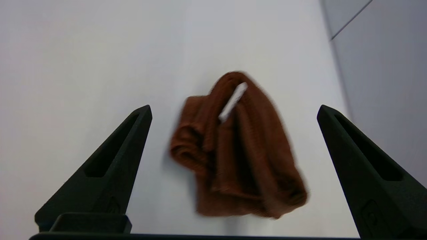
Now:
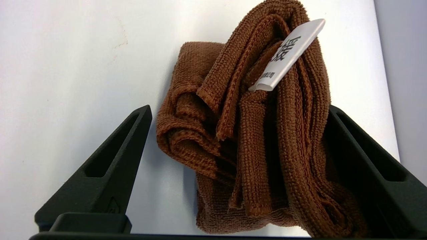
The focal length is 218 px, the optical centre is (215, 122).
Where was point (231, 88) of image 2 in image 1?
[209, 121]
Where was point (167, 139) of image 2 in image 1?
[173, 152]
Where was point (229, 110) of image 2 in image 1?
[209, 133]
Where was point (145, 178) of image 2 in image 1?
[161, 179]
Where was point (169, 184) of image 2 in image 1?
[176, 185]
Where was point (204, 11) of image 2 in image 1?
[201, 74]
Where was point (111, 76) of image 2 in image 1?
hidden
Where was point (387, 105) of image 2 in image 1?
hidden
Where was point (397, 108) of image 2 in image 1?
hidden
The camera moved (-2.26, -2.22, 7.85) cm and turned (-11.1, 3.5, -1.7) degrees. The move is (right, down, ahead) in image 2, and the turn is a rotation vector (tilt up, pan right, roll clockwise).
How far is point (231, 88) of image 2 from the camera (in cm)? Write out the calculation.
Same point in image 1: (209, 121)
Lens distortion: small
Without the rotation = (209, 121) rotated by (11.1, -3.5, 1.7) degrees = (196, 78)
Disparity in x = 196 - 231 = -35 px
Pixels from centre = 196 - 215 = -19 px
Depth = (focal length × move right - pixels from centre × move ahead) / disparity = (218 × (-2.26) - (-19) × 7.85) / (-35) = (-492.68 - (-149.15)) / (-35) = -343.53 / (-35) = 9.8 cm
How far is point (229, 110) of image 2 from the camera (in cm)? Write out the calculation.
Same point in image 1: (209, 133)
Lens distortion: small
Without the rotation = (209, 133) rotated by (11.1, -3.5, 1.7) degrees = (196, 90)
Disparity in x = 196 - 229 = -33 px
Pixels from centre = 196 - 215 = -19 px
Depth = (focal length × move right - pixels from centre × move ahead) / disparity = (218 × (-2.26) - (-19) × 7.85) / (-33) = (-492.68 - (-149.15)) / (-33) = -343.53 / (-33) = 10.4 cm
